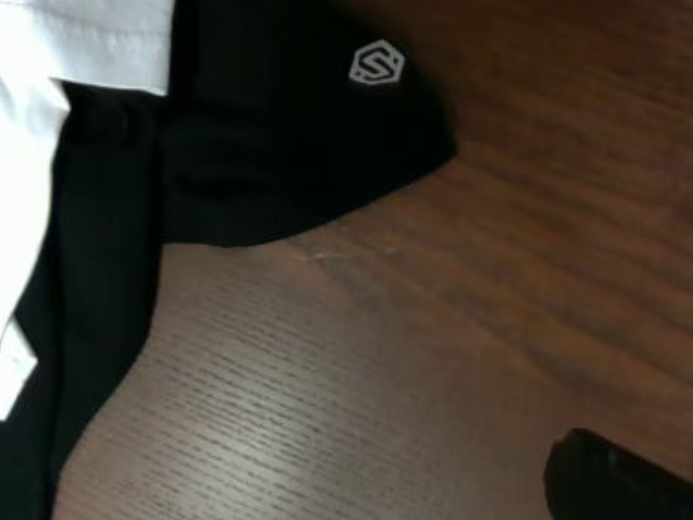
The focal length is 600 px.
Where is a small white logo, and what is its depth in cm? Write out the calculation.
Pixel: (379, 61)
Endpoints: (353, 62), (403, 62)
Span in pixels = 403 - 353 = 50 px
Physical span ≈ 1.7 cm
Depth = focal length × physical span / span in pixels = 600 × 1.7 / 50 = 20.4 cm
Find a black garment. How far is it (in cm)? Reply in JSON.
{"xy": [228, 162], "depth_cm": 21.1}
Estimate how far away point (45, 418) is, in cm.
24.0
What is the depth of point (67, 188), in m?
0.219
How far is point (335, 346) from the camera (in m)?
0.227
